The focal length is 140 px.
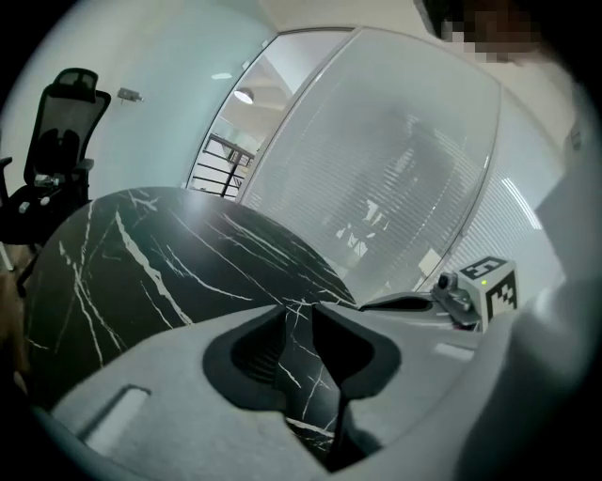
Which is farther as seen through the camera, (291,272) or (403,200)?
(403,200)

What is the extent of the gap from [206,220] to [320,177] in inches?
22.01

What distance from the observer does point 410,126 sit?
48.5cm

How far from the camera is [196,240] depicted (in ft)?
0.925

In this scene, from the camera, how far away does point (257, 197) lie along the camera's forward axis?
84.6cm

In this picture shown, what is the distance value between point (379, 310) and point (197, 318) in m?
0.243

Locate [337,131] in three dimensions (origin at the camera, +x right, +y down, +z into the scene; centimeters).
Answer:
(18.9, -56.3, 63.1)

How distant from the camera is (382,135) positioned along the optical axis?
550mm

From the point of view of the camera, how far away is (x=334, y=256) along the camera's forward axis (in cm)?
69.2

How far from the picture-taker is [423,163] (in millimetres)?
493

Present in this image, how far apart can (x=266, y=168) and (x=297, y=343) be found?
2.874 feet

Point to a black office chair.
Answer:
[56,161]

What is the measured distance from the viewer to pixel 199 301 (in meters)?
0.185

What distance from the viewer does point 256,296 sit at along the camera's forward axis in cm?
26.6

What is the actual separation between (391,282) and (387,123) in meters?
0.790

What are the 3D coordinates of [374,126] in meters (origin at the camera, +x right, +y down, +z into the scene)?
(0.369, -0.567, 0.555)

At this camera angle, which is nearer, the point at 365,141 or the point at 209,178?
the point at 365,141

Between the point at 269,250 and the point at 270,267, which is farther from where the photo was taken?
the point at 269,250
